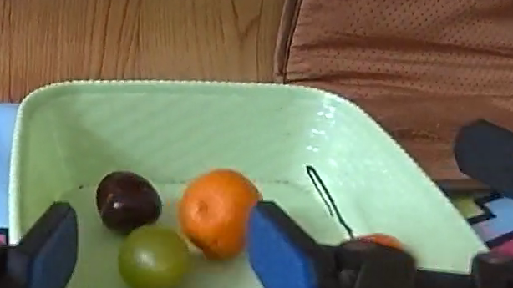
Q1. With the camera held level facing south, which way from centre lies the dark plum, east or west?
A1. east

Q2. To push the dark plum off the farther of the photo's left and right edges, which side of it do I poke, right or left?
A2. left

